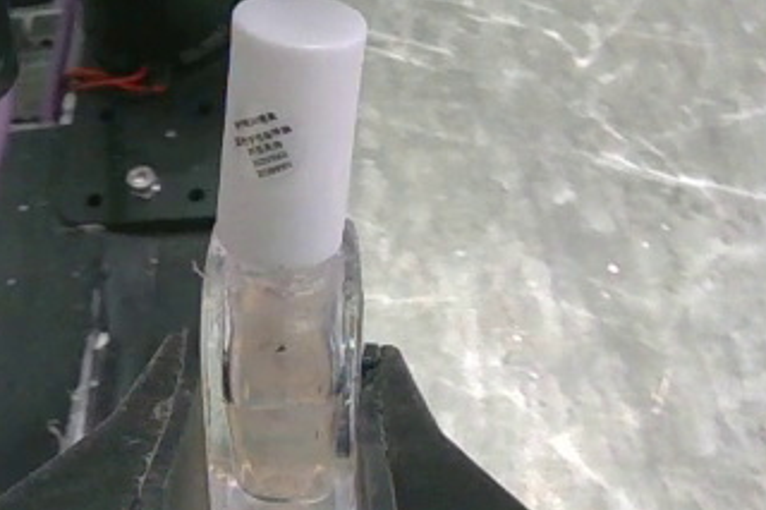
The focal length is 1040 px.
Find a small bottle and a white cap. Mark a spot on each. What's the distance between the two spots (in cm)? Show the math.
Small bottle: pixel (281, 281), depth ~ 11.7 cm
White cap: pixel (295, 34), depth ~ 10.7 cm
Difference in the image plane ~ 2.6 cm
Depth difference = 11.7 - 10.7 = 1.0 cm
Distance = sqrt(difference in the image plane**2 + depth difference**2) = sqrt(2.6**2 + 1.0**2) = 2.8 cm
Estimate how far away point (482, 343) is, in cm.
36.5
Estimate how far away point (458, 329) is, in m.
0.369
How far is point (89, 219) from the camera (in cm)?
39.9
